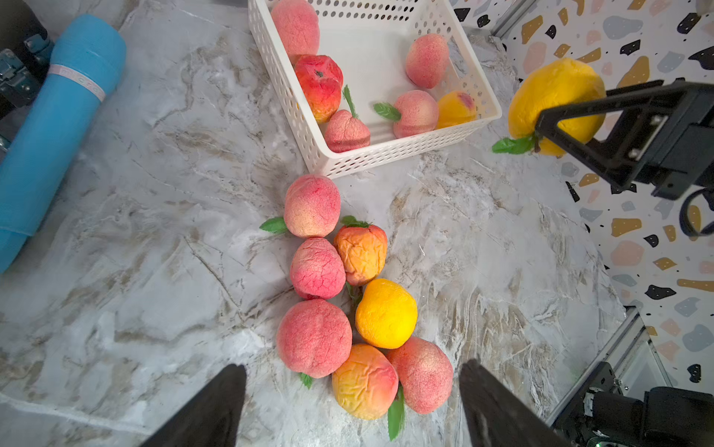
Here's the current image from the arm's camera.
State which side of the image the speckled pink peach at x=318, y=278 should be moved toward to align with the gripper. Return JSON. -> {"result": "right"}
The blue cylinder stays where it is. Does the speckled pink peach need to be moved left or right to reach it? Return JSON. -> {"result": "left"}
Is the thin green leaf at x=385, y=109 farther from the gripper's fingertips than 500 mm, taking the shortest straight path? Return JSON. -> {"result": false}
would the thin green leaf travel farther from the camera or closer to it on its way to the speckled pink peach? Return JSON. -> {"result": "closer"}
